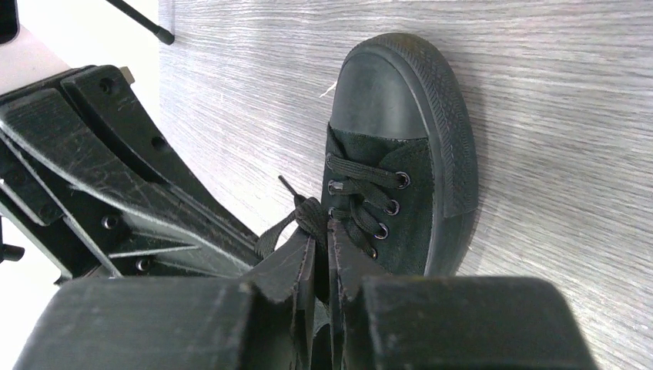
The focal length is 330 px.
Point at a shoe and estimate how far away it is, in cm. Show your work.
Location: (400, 190)
Opposite edges: (327, 147), (476, 161)
Apparent size = √((476 − 327)² + (161 − 147)²) = 150 px
True size ≈ 8.1 cm
Distance = focal length × true size ÷ apparent size = 330 × 8.1 ÷ 150 = 17.8 cm
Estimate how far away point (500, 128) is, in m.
0.165
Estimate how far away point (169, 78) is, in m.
0.513
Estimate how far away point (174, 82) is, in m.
0.499
